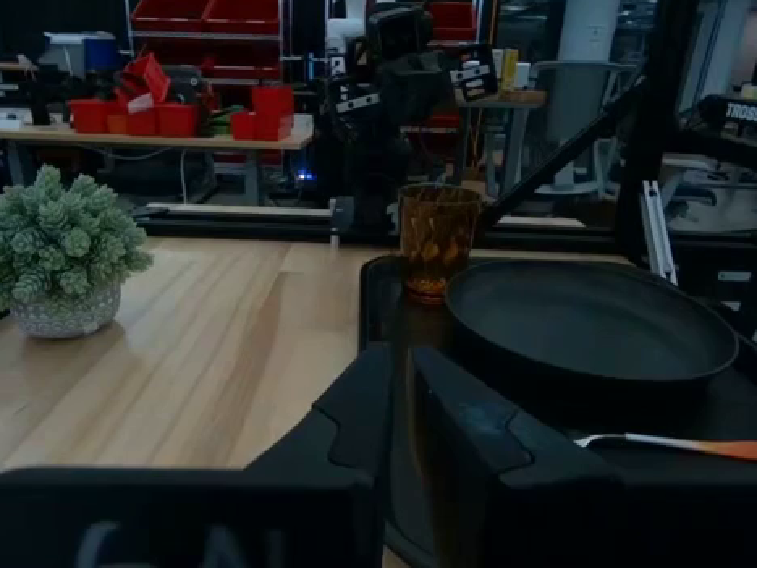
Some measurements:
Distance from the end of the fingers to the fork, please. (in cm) 37
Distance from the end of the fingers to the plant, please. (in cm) 40
